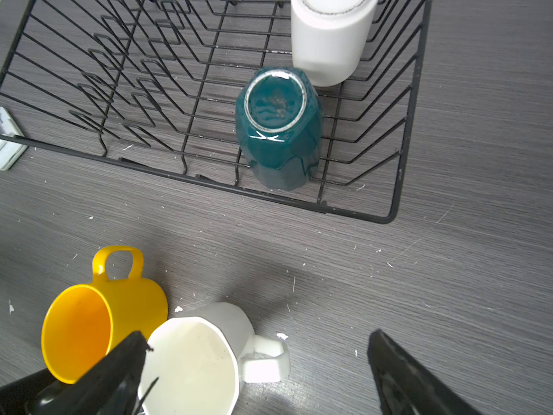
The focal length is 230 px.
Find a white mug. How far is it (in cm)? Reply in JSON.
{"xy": [329, 23], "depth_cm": 21.3}
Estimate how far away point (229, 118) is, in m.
0.334
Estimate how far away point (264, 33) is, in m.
0.341
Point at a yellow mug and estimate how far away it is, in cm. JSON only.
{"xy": [80, 313], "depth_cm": 25.5}
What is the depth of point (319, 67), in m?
0.259
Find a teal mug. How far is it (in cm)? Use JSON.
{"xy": [278, 108], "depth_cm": 17.2}
